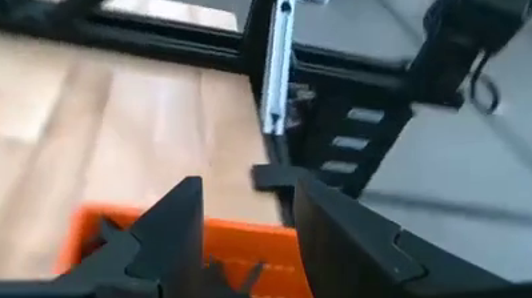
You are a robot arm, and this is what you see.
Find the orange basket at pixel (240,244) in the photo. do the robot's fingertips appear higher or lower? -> higher
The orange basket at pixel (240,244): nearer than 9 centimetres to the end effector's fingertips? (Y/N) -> N
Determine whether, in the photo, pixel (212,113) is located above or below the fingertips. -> above
